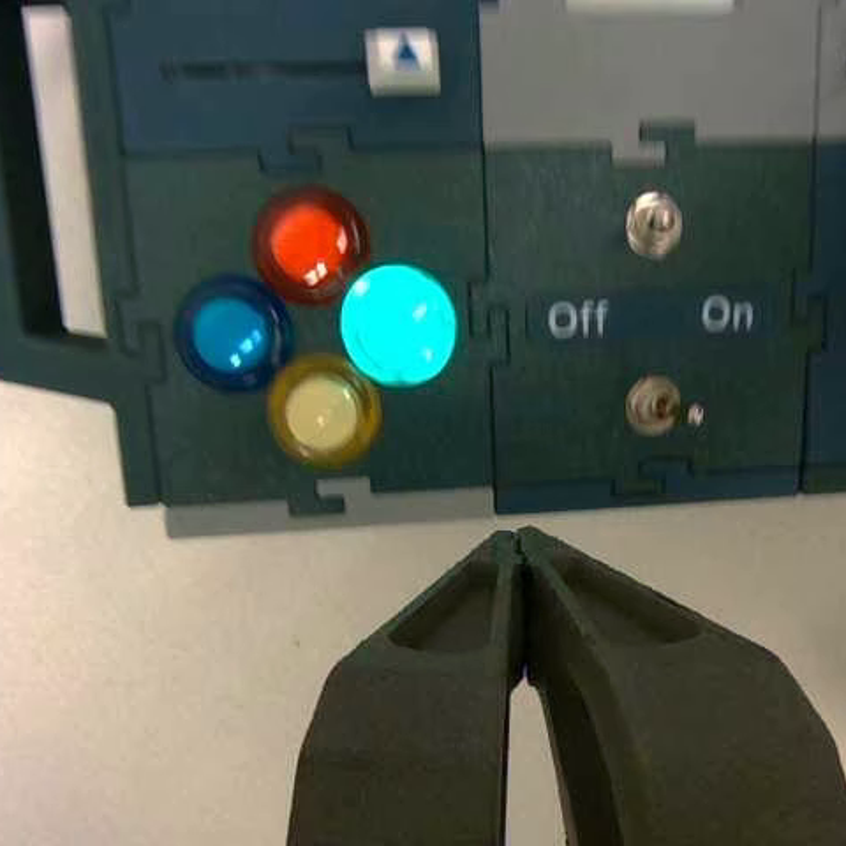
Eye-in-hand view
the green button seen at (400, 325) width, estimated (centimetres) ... 3
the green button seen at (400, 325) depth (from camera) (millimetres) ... 220
